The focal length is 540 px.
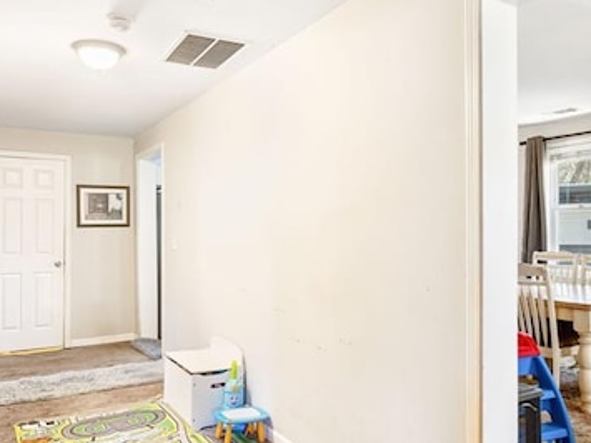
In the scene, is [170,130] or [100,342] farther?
[100,342]

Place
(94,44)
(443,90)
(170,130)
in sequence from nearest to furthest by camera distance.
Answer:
(443,90)
(94,44)
(170,130)

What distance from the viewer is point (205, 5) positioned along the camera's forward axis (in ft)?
8.17

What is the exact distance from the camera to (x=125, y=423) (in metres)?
3.31

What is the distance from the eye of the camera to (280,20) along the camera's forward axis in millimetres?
2652

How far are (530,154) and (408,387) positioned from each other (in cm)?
427

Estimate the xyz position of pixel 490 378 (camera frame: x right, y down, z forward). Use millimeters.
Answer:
(646, 522, 1769)

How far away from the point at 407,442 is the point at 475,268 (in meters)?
0.78

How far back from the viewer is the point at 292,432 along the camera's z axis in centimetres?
286

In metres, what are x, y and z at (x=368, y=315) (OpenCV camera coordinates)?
(0.31, 0.40, 2.30)

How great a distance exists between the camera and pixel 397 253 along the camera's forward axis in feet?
7.02

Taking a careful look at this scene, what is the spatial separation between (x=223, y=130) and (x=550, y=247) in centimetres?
371

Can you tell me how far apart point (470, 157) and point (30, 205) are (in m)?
4.94

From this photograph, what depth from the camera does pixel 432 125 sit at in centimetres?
197

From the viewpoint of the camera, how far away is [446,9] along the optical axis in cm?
192

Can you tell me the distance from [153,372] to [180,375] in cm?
121

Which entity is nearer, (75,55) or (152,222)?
(75,55)

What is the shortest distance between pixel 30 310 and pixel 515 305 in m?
5.03

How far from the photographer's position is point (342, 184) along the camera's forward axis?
248cm

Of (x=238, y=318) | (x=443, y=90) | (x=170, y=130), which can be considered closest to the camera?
(x=443, y=90)

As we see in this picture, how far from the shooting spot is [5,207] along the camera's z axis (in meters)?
5.38

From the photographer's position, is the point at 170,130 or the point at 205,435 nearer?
the point at 205,435

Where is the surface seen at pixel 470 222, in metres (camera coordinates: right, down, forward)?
(0.58, 0.00, 1.79)
